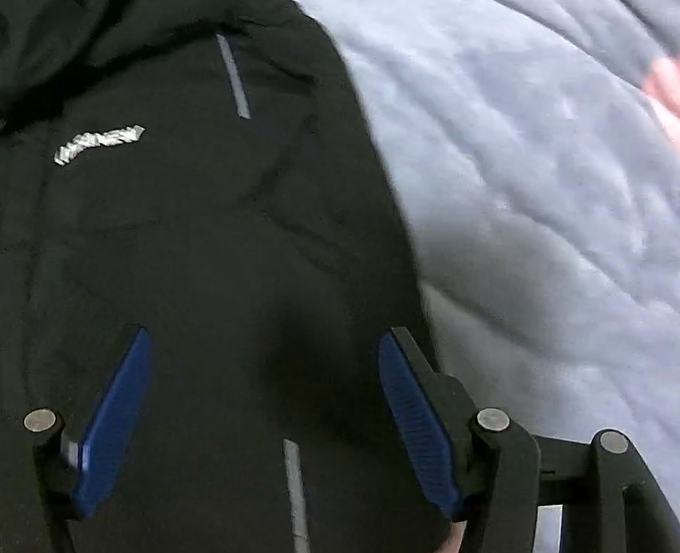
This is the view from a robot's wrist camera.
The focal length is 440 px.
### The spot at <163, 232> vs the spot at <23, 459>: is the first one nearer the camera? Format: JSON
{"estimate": false}

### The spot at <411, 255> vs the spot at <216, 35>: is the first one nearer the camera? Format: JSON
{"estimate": true}

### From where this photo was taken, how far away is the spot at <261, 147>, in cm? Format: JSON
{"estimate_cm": 26.1}

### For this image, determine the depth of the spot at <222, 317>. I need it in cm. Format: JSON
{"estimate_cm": 23.7}

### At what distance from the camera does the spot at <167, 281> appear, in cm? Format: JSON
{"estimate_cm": 24.2}

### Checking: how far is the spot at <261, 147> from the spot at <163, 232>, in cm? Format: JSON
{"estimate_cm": 8.0}

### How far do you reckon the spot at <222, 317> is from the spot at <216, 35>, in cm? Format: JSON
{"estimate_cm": 20.7}

